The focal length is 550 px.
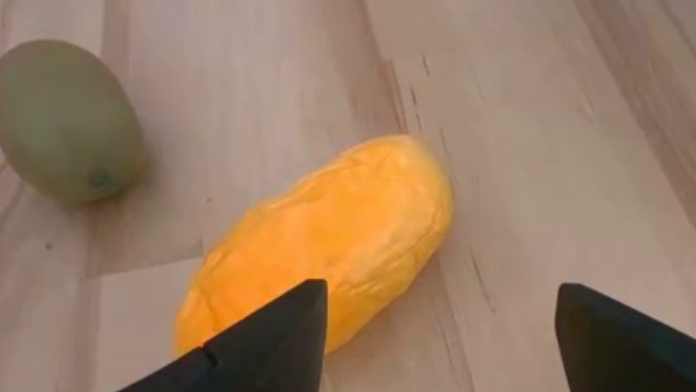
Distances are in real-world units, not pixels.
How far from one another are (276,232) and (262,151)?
0.278 ft

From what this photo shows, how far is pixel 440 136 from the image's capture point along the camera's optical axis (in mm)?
250

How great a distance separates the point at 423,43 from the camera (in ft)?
0.926

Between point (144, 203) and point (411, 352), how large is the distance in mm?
129

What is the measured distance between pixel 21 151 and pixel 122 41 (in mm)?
105

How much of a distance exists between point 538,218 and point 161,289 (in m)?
0.155

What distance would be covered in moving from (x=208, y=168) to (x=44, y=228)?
0.229 ft

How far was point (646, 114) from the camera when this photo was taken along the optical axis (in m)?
0.250

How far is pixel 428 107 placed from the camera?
0.260 m

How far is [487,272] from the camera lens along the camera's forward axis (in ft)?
0.701

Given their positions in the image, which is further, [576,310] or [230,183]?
[230,183]

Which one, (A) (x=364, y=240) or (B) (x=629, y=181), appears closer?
(A) (x=364, y=240)

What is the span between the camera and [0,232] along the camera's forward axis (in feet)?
0.782

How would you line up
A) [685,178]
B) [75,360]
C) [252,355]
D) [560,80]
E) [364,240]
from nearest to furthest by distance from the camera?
[252,355] < [364,240] < [75,360] < [685,178] < [560,80]

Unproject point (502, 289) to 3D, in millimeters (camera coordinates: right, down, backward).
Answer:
(61, 37, -209)

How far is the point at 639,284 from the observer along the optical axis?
20.6cm

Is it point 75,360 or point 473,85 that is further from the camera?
point 473,85

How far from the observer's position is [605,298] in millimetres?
91

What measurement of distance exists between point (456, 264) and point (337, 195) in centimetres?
6.4

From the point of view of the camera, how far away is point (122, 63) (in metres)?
0.286

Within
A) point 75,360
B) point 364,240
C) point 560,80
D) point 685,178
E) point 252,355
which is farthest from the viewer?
point 560,80

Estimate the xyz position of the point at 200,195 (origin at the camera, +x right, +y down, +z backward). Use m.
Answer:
(-0.062, 0.000, -0.242)

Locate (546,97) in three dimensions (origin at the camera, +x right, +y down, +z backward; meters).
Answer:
(0.097, -0.048, -0.259)
